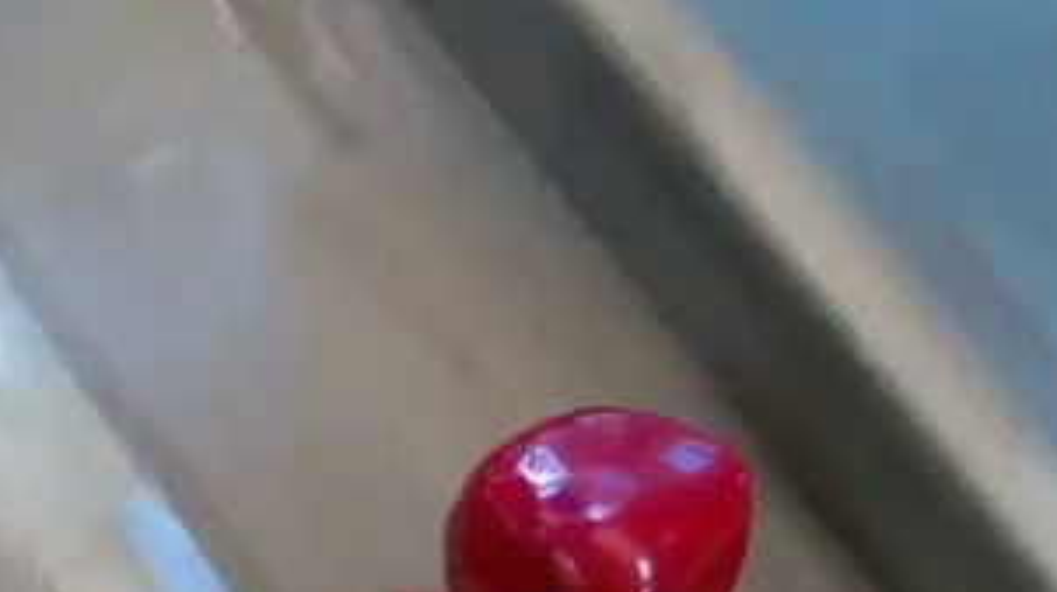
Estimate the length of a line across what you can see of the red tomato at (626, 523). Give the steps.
Real span ≈ 3.2 cm
Opposite edges: (445, 550), (750, 505)
Apparent span = √((750 − 445)² + (550 − 505)²) = 308 px
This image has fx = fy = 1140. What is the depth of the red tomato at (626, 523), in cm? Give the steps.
Depth = focal length × real span ÷ apparent span = 1140 × 3.2 ÷ 308 = 11.8 cm
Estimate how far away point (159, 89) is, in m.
0.221
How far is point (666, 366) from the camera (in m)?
0.215
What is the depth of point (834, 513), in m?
0.211
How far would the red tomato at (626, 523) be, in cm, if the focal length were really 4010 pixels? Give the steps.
Depth = focal length × real span ÷ apparent span = 4010 × 3.2 ÷ 308 = 41.7 cm
